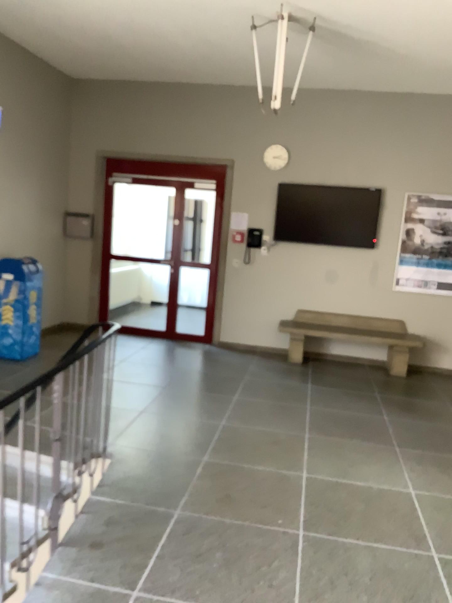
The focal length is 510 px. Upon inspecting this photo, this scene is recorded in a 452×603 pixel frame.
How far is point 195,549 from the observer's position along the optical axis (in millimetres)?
2527

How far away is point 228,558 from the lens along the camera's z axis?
8.12 feet

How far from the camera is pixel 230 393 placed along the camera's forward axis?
489cm

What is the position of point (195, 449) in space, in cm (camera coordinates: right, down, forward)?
(-21, 110, 361)

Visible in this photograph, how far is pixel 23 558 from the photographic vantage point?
2207 mm

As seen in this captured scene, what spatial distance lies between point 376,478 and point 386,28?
358 cm

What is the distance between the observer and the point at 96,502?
9.41ft

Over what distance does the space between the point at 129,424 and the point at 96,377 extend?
1.25 m

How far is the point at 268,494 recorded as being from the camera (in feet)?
10.1

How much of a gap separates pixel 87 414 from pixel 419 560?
74.4 inches

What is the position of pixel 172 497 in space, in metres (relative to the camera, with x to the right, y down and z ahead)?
(-0.31, 1.18, 2.98)

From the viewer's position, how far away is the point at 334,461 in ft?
11.8

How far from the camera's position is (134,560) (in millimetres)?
2398

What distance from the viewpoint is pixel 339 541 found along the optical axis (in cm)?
268

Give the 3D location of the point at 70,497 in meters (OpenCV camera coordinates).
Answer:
(-0.81, 1.06, 2.68)
